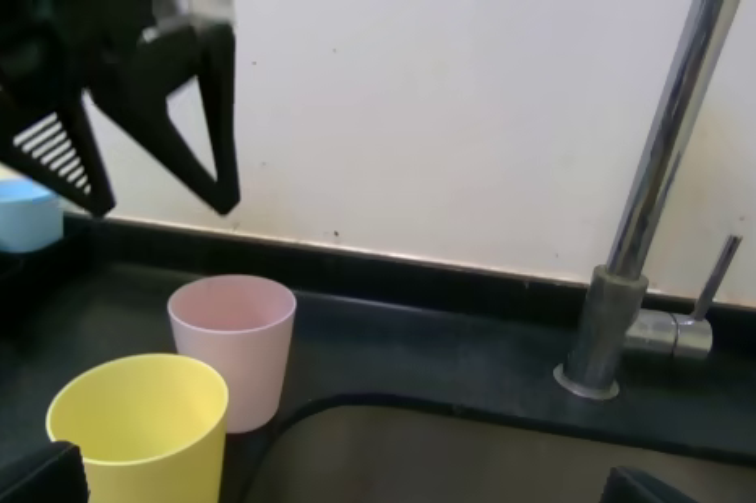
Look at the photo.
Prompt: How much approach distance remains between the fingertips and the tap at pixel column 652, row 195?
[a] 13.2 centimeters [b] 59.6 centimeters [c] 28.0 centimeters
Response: c

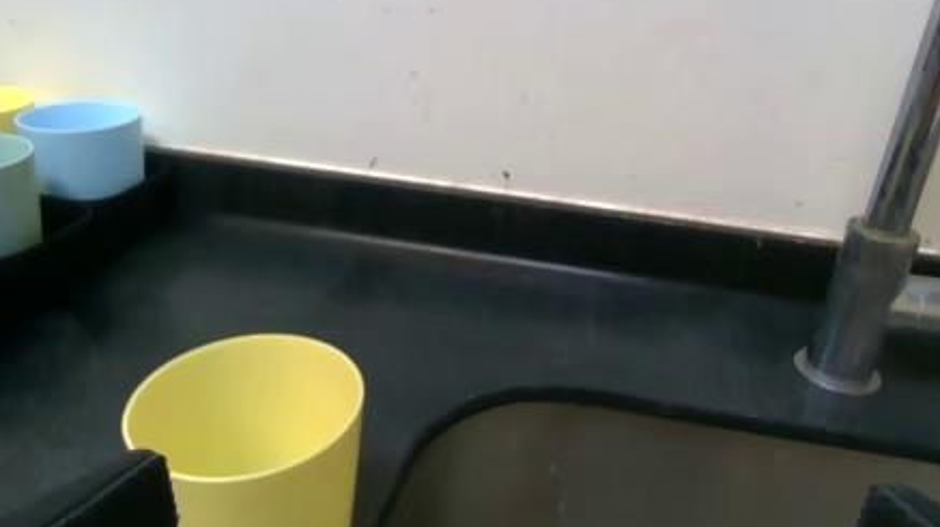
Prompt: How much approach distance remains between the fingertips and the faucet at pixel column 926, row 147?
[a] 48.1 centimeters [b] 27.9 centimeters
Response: b

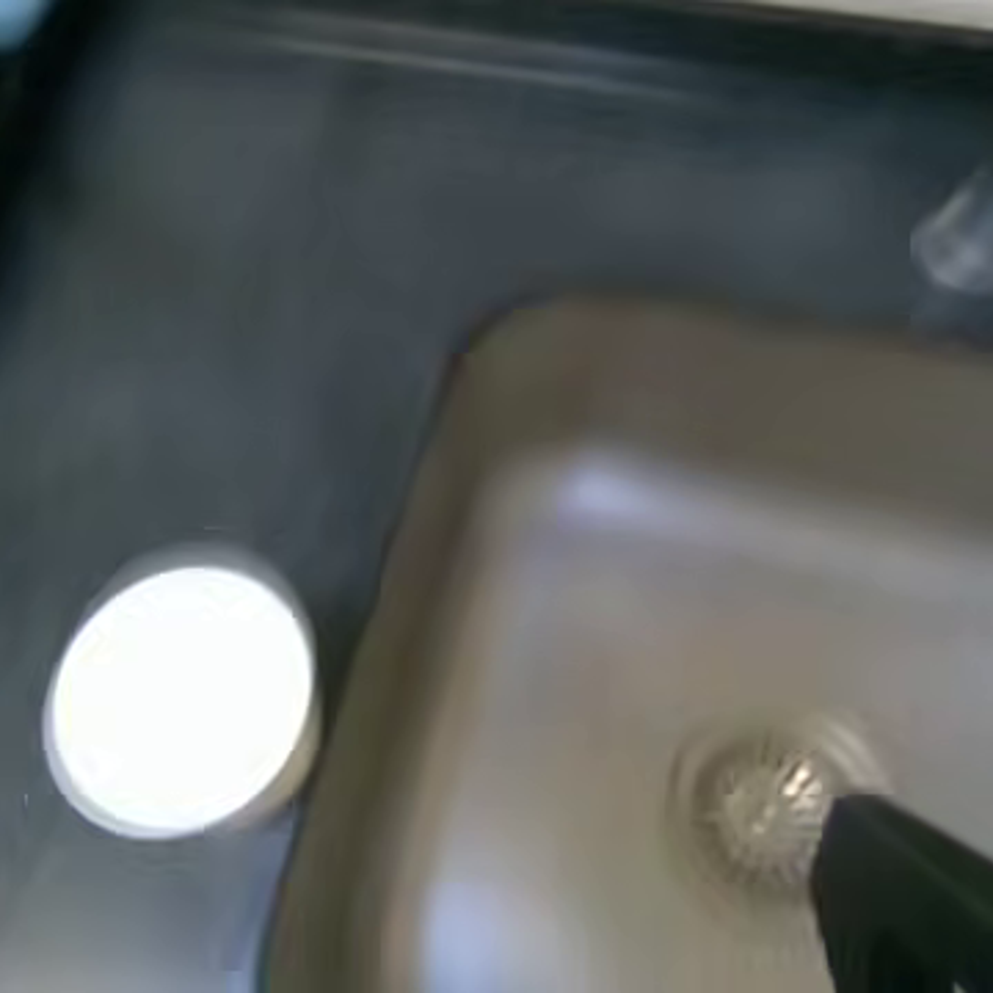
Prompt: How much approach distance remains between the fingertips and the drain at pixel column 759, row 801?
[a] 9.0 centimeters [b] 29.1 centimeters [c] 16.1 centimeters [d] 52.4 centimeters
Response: c

